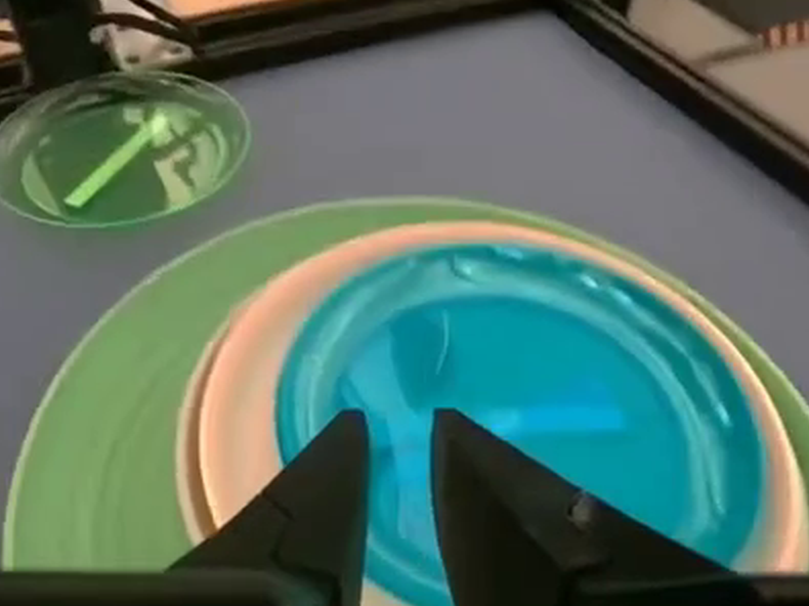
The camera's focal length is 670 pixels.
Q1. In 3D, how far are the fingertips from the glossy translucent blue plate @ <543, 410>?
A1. approximately 0.138 m

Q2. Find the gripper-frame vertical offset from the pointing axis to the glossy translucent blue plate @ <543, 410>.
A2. 0.054 m down

